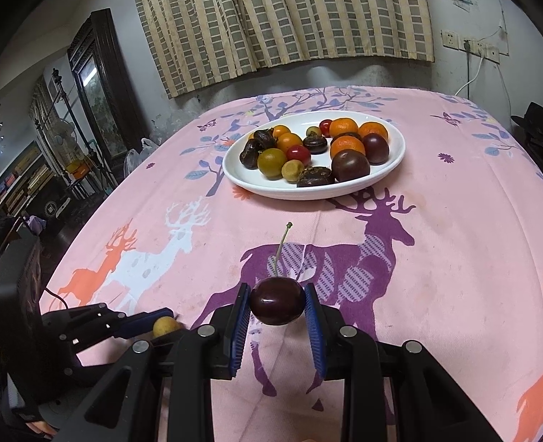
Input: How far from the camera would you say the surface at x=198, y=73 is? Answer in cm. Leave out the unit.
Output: 96.4
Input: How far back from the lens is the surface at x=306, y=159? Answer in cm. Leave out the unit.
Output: 27.3
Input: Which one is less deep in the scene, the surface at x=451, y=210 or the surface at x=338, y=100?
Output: surface at x=451, y=210
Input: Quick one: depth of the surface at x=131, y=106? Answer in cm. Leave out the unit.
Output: 120.5
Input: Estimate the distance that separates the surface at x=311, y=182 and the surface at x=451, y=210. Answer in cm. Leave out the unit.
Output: 15.5
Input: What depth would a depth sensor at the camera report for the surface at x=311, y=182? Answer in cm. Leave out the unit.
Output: 22.1
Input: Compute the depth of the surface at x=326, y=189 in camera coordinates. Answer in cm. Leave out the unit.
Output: 19.7
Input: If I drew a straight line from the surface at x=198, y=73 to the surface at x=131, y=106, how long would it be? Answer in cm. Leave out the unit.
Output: 65.7
